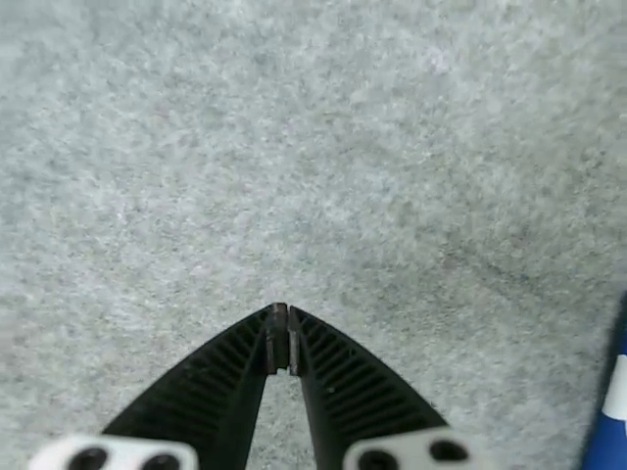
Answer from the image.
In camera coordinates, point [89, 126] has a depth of 157 mm.
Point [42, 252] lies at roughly 168 mm from the camera.
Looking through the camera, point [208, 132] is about 155 mm away.
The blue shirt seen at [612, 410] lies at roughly 160 mm from the camera.
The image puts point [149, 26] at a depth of 149 mm.
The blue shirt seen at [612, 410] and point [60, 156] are 218 mm apart.
